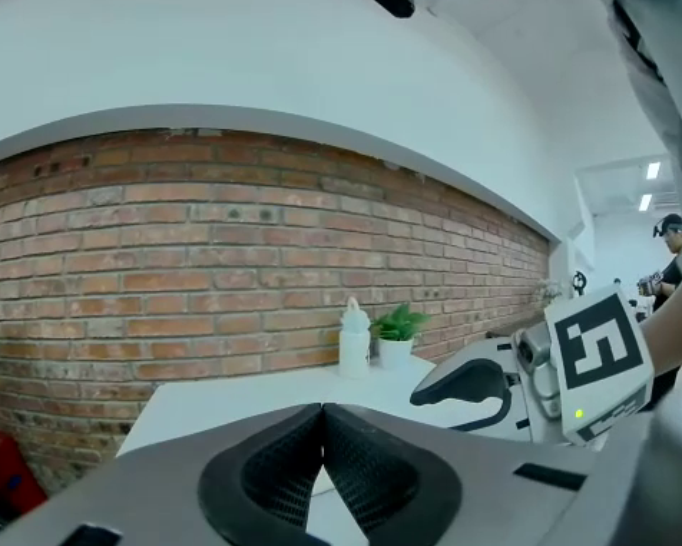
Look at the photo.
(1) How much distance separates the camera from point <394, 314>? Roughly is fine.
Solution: 64 cm
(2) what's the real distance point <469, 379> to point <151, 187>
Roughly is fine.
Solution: 78 cm
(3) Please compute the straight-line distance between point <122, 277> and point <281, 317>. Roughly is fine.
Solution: 46 cm
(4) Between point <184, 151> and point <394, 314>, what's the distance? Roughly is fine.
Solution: 79 cm
